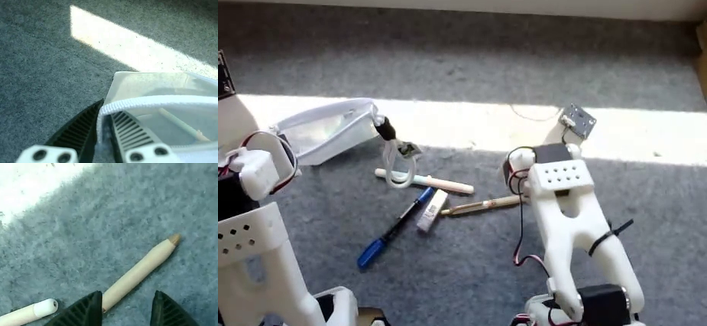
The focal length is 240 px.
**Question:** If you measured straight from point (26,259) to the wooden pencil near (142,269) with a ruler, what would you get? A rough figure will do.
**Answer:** 9 centimeters.

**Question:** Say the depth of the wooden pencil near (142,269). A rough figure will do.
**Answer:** 15 centimeters.

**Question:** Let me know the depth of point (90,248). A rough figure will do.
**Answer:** 17 centimeters.

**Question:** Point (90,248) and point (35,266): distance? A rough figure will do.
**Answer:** 5 centimeters.

